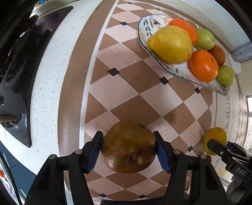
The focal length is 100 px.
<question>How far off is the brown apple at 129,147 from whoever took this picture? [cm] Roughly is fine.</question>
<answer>8 centimetres.</answer>
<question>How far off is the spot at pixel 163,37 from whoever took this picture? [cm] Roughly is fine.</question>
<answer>9 centimetres.</answer>
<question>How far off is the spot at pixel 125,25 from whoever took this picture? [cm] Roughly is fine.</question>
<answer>14 centimetres.</answer>
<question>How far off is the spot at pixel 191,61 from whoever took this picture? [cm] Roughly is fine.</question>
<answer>13 centimetres.</answer>
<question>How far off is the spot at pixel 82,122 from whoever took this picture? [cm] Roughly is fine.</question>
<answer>14 centimetres.</answer>
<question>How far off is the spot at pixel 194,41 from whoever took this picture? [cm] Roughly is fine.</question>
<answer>11 centimetres.</answer>
